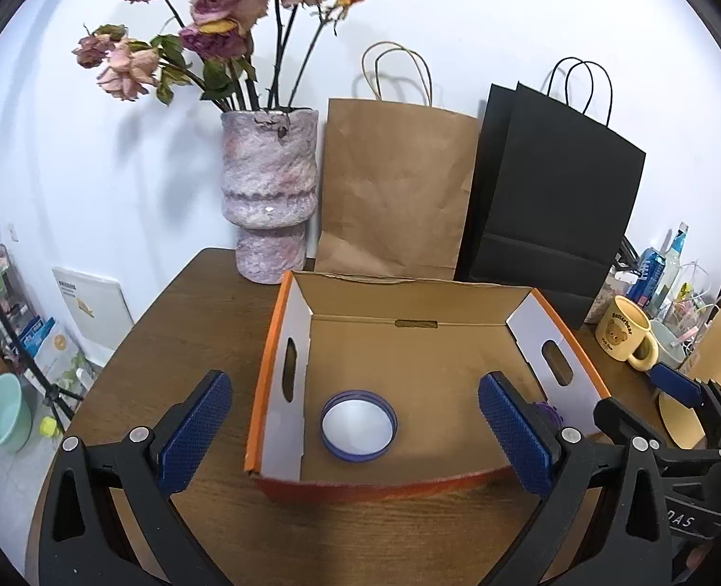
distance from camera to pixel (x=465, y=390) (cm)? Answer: The camera is 28.9 cm from pixel (x=465, y=390).
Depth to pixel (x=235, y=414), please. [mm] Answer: Close to 234 mm.
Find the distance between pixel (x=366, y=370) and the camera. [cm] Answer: 29.9 cm from the camera.
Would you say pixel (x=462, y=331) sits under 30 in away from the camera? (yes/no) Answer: yes
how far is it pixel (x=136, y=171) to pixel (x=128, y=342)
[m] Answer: I get 0.356 m.
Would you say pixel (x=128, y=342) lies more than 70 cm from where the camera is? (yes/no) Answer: no
